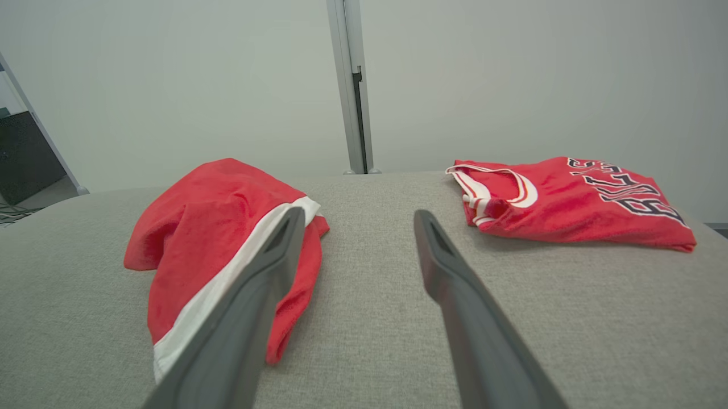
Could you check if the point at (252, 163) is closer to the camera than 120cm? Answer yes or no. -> yes
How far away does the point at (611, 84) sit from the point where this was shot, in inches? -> About 22.2in from the camera.
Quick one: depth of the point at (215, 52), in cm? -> Around 64.5cm.
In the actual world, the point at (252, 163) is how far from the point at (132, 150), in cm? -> Best guess: 38.7cm.
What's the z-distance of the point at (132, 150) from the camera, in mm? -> It's about 821mm away.
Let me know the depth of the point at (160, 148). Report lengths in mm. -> Roughly 804mm from the viewpoint.
